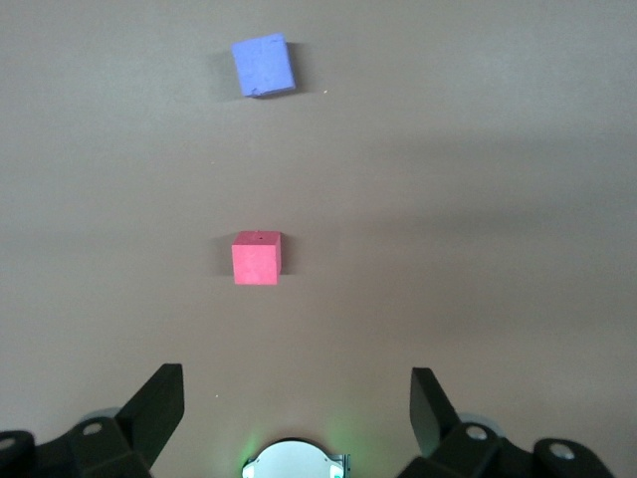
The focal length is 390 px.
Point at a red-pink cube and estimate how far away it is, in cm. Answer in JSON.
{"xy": [255, 248], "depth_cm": 52.3}
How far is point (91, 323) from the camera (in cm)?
62.6
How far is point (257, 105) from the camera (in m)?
0.518
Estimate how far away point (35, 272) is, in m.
0.595
